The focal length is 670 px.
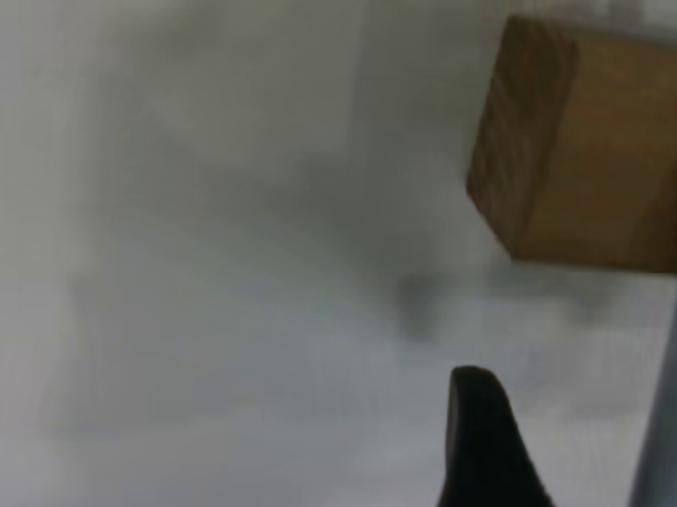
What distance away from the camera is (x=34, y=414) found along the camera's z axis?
14.6 cm

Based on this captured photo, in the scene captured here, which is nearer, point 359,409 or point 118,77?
point 118,77

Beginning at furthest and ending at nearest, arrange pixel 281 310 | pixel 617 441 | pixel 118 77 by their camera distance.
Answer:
pixel 617 441
pixel 281 310
pixel 118 77

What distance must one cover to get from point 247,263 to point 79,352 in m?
0.040

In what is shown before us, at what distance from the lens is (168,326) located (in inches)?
5.49

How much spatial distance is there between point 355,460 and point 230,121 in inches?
3.32

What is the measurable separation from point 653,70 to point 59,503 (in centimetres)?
15.0

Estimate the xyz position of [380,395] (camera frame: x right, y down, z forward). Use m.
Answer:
(0.009, 0.032, 0.151)

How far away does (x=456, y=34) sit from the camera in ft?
0.391

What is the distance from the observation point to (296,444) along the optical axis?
0.155 m

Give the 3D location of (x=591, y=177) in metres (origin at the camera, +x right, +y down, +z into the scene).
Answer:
(0.038, -0.011, 0.102)

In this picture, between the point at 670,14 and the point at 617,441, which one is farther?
the point at 617,441

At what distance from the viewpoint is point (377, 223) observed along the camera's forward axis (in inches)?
5.24

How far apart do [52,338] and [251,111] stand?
0.063 meters

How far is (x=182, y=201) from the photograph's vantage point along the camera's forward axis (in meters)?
0.128

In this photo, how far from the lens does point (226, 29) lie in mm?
116

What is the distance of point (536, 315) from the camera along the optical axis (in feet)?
0.475

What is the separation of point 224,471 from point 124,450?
23 millimetres

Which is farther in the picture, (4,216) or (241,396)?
(241,396)

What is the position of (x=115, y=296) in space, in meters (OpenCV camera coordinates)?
(-0.045, 0.009, 0.136)

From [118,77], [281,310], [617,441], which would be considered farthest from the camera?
[617,441]

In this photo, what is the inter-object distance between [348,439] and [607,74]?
9.7 centimetres

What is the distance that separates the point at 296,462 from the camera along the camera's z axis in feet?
0.516
